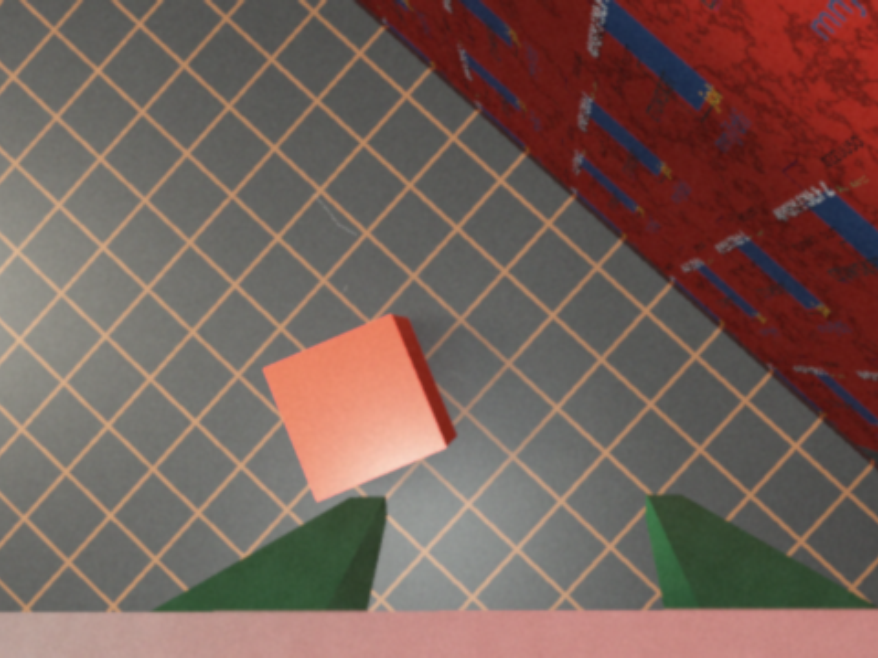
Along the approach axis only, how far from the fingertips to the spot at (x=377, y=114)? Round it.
13 centimeters
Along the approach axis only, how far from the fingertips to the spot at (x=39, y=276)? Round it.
12 centimeters
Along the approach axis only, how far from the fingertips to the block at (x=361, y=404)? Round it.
7 centimeters
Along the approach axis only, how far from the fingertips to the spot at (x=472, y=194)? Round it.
12 centimeters
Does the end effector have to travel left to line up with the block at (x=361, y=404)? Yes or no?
yes
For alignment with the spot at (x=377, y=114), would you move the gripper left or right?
left
